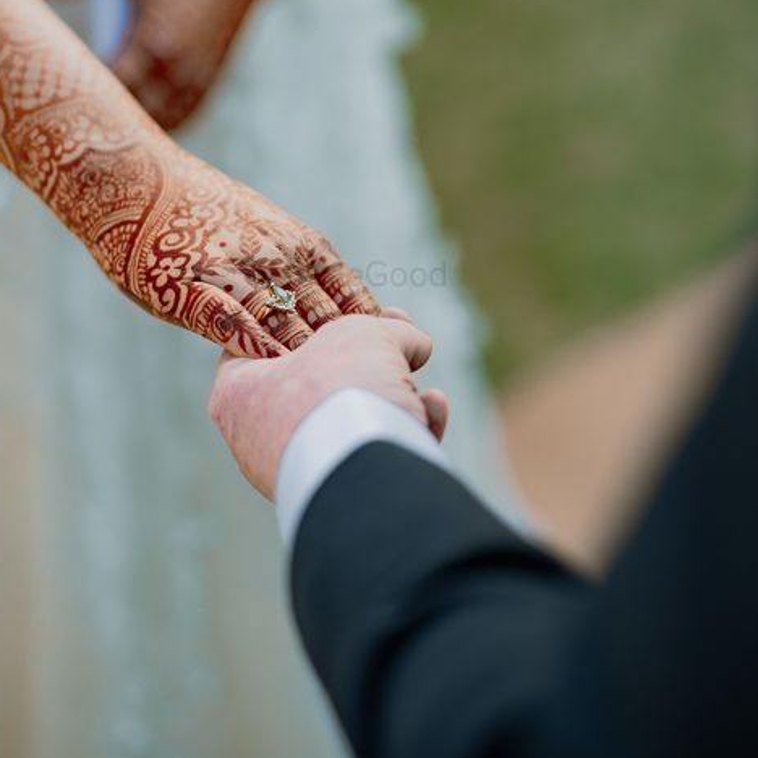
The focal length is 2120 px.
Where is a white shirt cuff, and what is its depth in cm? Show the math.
Position in the image: (337, 444)
Edge pixels: (274, 489), (404, 410)
Size in the image = √((404 - 274)² + (489 - 410)²) = 152 px
Actual size ≈ 6.5 cm
Distance from the camera = focal length × actual size / size in the image = 2120 × 6.5 / 152 = 90.7 cm
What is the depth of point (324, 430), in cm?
91.0
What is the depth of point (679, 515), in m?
0.71
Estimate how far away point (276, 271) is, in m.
1.01
